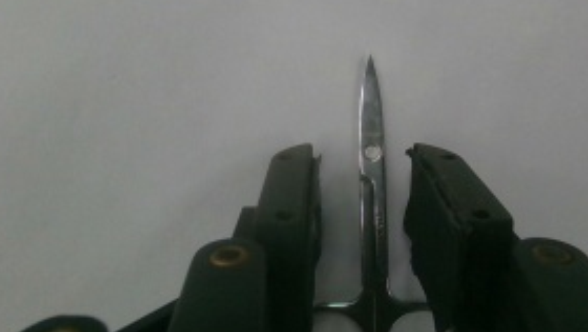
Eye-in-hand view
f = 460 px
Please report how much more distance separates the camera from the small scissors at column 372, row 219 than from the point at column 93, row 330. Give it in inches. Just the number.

2.0

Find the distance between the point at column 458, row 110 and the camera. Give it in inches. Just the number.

4.6

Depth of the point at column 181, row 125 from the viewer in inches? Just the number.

4.7

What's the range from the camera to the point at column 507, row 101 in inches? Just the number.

4.6

